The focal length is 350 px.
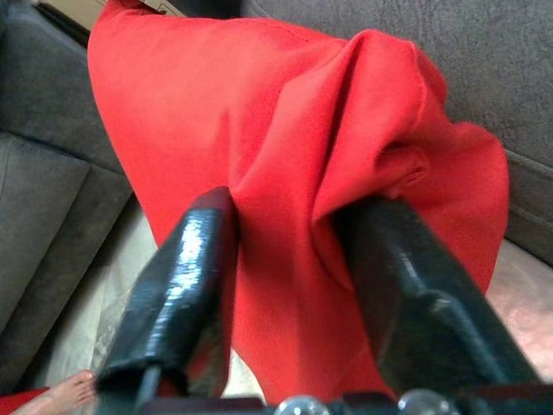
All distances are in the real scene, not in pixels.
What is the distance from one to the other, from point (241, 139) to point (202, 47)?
7.2cm

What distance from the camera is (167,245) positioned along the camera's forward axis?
6.5 cm

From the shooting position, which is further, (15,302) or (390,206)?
(15,302)

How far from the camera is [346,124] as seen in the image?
0.073m

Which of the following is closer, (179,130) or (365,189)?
(365,189)

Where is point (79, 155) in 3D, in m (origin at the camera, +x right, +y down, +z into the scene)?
(-0.470, -0.106, 0.832)

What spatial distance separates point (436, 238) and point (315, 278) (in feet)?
0.101

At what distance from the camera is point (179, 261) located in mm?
61

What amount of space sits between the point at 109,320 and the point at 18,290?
235 millimetres

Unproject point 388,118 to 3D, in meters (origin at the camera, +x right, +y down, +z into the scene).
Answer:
(0.022, -0.016, 0.068)

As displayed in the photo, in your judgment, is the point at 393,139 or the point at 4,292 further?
the point at 4,292

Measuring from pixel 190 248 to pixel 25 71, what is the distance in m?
0.879

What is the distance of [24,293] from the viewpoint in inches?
36.54

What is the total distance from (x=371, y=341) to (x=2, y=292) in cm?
108.5

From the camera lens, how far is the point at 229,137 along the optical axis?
10.9 centimetres

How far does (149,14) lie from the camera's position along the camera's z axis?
1.079 ft

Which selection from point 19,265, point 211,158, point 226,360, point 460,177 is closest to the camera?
point 226,360

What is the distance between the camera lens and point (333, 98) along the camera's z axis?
0.074 m

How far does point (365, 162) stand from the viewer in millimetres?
68

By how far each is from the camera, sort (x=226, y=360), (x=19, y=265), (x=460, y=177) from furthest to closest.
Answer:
(x=19, y=265)
(x=460, y=177)
(x=226, y=360)

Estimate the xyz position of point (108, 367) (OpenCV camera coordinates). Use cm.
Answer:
(-2.8, 2.9, 5.9)

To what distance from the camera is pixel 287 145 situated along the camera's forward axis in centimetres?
7.7

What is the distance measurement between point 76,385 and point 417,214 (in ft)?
3.325
